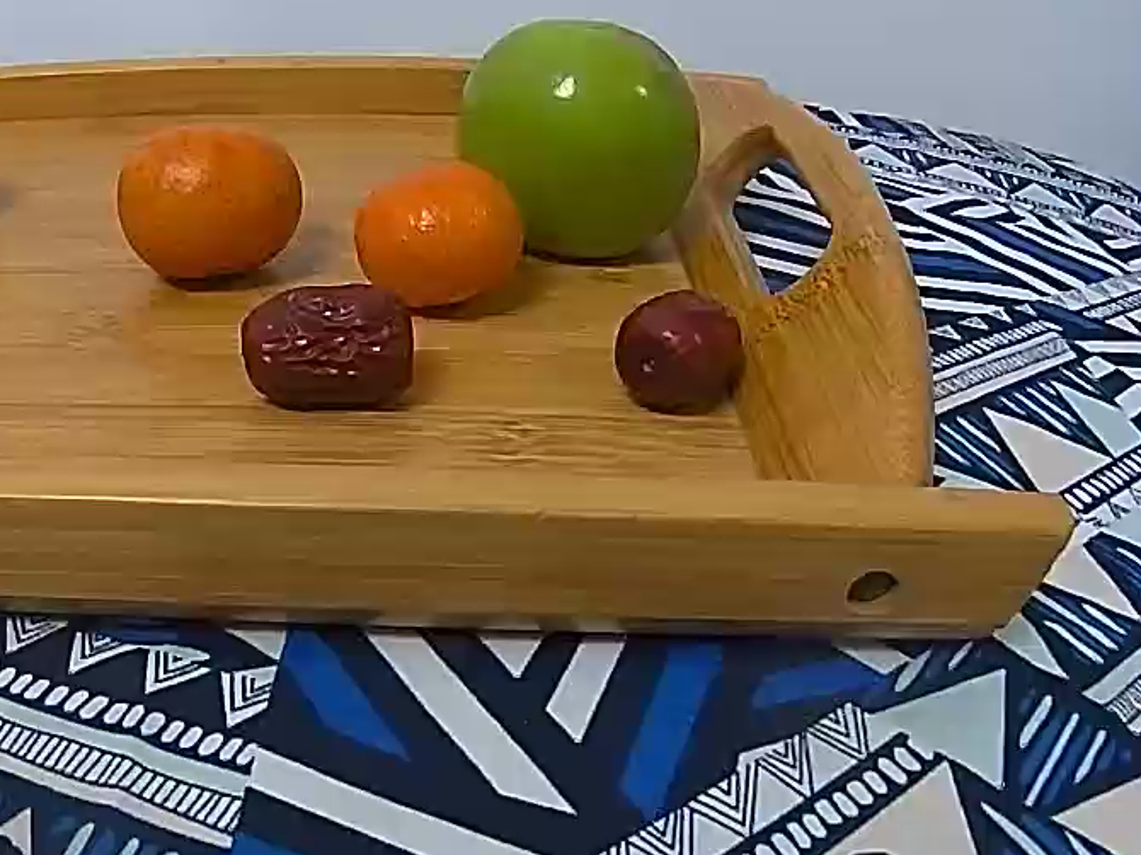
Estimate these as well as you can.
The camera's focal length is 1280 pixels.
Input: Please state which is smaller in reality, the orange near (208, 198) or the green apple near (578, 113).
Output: the orange
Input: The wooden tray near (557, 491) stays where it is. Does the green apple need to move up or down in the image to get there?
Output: down
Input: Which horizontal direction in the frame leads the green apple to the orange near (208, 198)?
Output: left
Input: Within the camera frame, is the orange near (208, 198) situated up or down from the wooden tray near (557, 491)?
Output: up
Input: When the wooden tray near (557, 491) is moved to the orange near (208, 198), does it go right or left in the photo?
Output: left
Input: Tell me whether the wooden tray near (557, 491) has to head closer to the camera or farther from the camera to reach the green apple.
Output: farther
